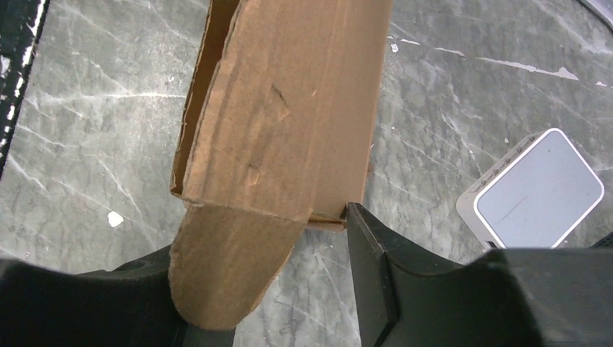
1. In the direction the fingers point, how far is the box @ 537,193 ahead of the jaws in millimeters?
Around 58 mm
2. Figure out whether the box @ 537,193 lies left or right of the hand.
Right
